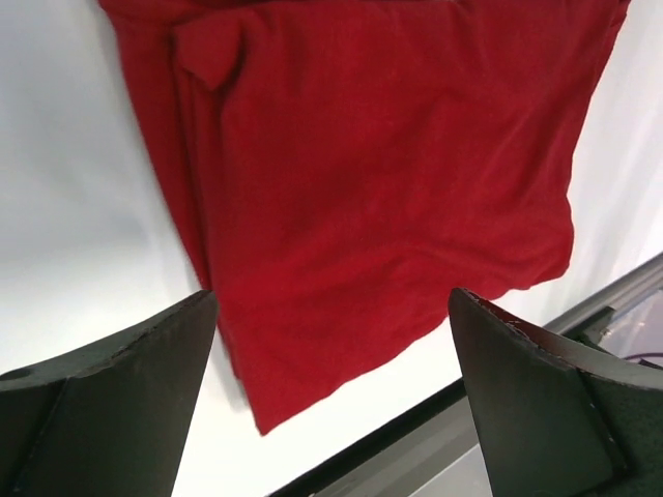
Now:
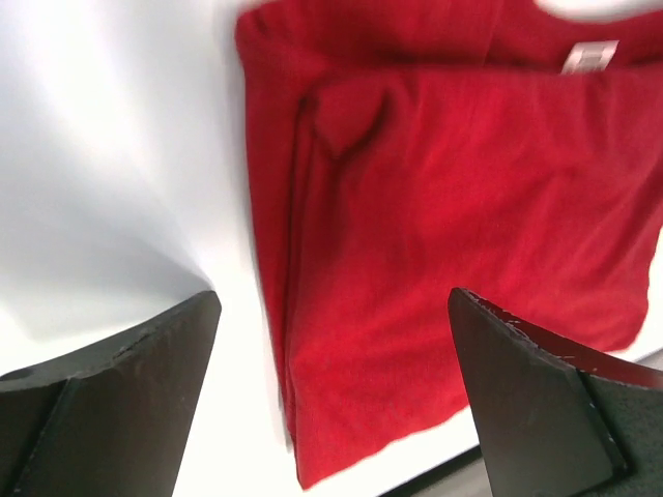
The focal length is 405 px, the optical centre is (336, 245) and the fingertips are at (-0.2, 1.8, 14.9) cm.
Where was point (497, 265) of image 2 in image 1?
[402, 192]
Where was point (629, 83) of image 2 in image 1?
[493, 5]
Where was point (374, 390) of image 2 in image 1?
[309, 328]
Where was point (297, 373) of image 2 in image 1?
[226, 312]
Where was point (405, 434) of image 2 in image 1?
[353, 373]
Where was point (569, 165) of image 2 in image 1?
[448, 87]
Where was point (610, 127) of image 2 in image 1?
[483, 48]
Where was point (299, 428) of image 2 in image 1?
[242, 369]
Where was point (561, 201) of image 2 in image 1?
[453, 124]
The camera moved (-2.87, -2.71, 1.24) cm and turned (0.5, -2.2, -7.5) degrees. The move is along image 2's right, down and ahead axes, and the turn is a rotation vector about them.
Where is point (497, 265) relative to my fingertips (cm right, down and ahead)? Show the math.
In image 1: (402, 192)
Lens distortion: small
With the camera's turn undone = (402, 192) rotated by (-0.5, 2.2, 7.5) degrees = (424, 205)
Shift in x = 424 − 497 = -73 px
Pixels from centre = 424 − 336 = 88 px
Depth = (focal length × move right − pixels from centre × move ahead) / shift = (405 × (-2.87) − 88 × 1.24) / (-73) = (-1162.35 − 109.12) / (-73) = -1271.47 / (-73) = 17.4 cm
Right of the camera = (x − centre x) × depth / focal length = (497 − 336) × 17.4 / 405 = 6.9 cm
Down from the camera = (y − centre y) × depth / focal length = (265 − 245) × 17.4 / 405 = 0.9 cm
Offset = (right, down, depth) − fingertips = (6.9, 0.9, 17.4) − (-0.2, 1.8, 14.9) = (7.1, -0.9, 2.5) cm
Between the fingers? no
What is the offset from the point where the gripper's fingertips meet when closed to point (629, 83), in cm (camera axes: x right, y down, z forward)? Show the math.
In image 1: (493, 5)
Lens distortion: small
With the camera's turn undone = (493, 5) rotated by (-0.5, 2.2, 7.5) degrees = (541, 29)
Shift in x = 541 − 629 = -88 px
Pixels from centre = 541 − 336 = 205 px
Depth = (focal length × move right − pixels from centre × move ahead) / shift = (405 × (-2.87) − 205 × 1.24) / (-88) = (-1162.35 − 254.2) / (-88) = -1416.55 / (-88) = 16.1 cm
Right of the camera = (x − centre x) × depth / focal length = (629 − 336) × 16.1 / 405 = 11.6 cm
Down from the camera = (y − centre y) × depth / focal length = (83 − 245) × 16.1 / 405 = -6.4 cm
Offset = (right, down, depth) − fingertips = (11.6, -6.4, 16.1) − (-0.2, 1.8, 14.9) = (11.8, -8.2, 1.2) cm
Between the fingers? no
